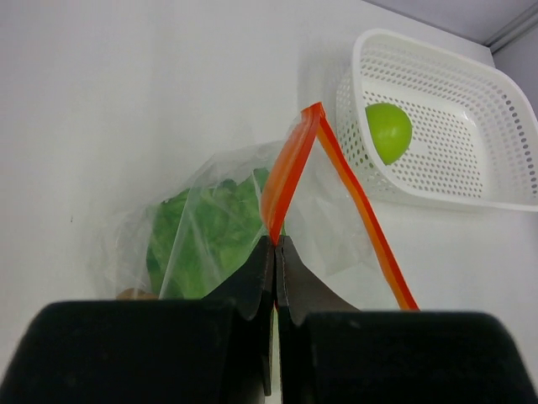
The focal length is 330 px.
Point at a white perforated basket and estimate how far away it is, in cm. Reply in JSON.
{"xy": [472, 156], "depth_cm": 56.4}
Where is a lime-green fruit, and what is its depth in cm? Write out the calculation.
Location: (389, 124)
Edges: (383, 103), (399, 158)
Size in the image = √((399 − 383)² + (158 − 103)²) = 57 px
Physical size ≈ 7.1 cm
Depth = focal length × physical size ÷ size in the image = 330 × 7.1 ÷ 57 = 41.1 cm
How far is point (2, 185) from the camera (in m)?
0.290
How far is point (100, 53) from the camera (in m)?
0.362
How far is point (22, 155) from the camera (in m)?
0.303
